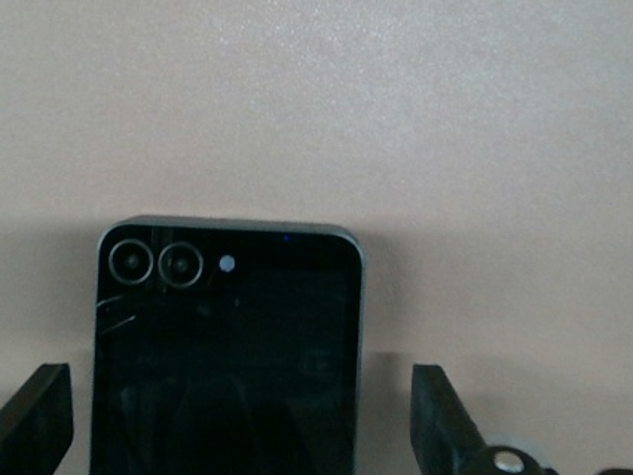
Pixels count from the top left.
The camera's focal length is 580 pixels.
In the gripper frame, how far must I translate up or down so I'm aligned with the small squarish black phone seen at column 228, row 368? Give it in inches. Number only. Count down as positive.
-0.5
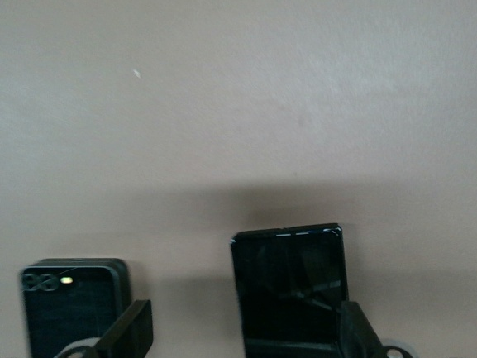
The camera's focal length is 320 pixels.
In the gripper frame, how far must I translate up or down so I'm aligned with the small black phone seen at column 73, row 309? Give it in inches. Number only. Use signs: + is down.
1.0
